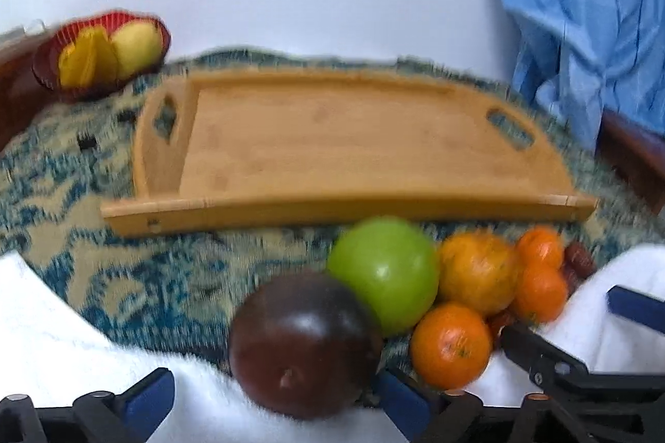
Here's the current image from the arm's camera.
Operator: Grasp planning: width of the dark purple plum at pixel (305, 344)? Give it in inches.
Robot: 2.4 inches
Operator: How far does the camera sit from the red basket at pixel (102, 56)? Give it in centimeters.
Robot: 40.2 centimeters
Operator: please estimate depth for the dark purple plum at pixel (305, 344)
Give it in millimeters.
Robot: 139 millimeters
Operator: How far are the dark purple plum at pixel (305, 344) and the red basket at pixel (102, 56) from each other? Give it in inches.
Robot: 18.8 inches
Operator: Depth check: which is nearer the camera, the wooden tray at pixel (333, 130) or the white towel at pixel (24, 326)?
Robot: the white towel
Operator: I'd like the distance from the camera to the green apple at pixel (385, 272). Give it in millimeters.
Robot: 165 millimeters
